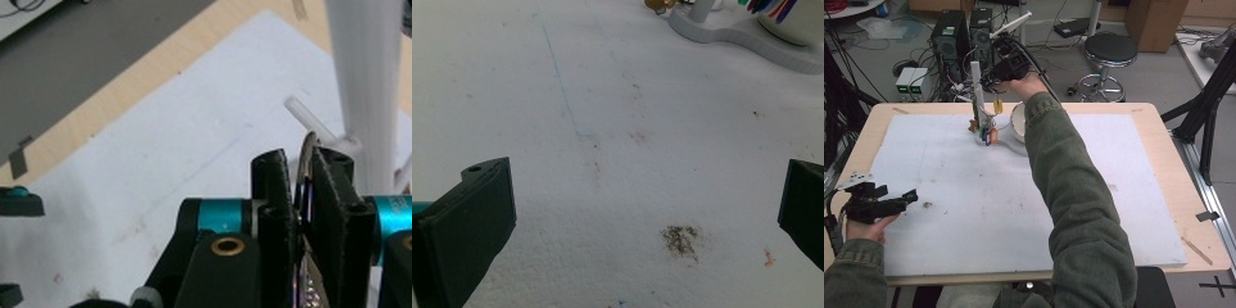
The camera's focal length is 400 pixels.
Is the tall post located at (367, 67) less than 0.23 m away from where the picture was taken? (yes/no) yes
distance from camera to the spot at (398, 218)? 0.078 m
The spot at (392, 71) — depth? 0.110 m
